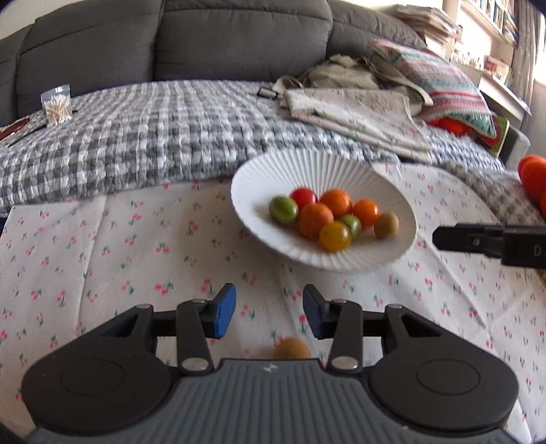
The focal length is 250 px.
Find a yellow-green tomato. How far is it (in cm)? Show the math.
Location: (334, 236)
Edge pixels: (329, 224), (340, 250)
Size in pixels = √((340 - 329)² + (250 - 224)²) = 28 px
Physical size ≈ 2.7 cm
Distance from the camera = focal length · physical size / size in pixels = 250 · 2.7 / 28 = 24.1 cm
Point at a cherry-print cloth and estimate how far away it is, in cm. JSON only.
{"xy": [76, 264], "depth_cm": 21.3}
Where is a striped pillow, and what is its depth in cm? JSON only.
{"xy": [456, 97], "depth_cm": 48.5}
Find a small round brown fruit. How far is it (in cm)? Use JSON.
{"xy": [385, 227], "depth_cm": 24.4}
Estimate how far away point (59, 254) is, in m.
0.22
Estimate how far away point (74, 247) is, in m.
0.23
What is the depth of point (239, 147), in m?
0.35
